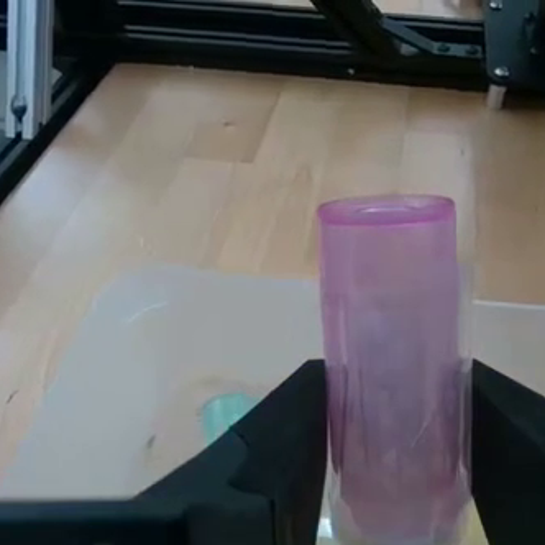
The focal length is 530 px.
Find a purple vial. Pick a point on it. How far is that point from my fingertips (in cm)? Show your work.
Where the fingertips would meet: at (403, 387), depth ~ 10.9 cm
Purple vial: at (389, 370), depth ~ 9.0 cm
Ahead = object depth - fingertip depth = 9.0 - 10.9 = -1.9 cm
Right of the fingertips ~ -0.4 cm
Down from the fingertips ~ -0.6 cm
Straight-line distance = sqrt(ahead**2 + right**2 + down**2) = sqrt((-1.9)**2 + (-0.4)**2 + (-0.6)**2) = 2.0 cm
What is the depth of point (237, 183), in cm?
32.7
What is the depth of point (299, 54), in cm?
39.6
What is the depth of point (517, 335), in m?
0.196
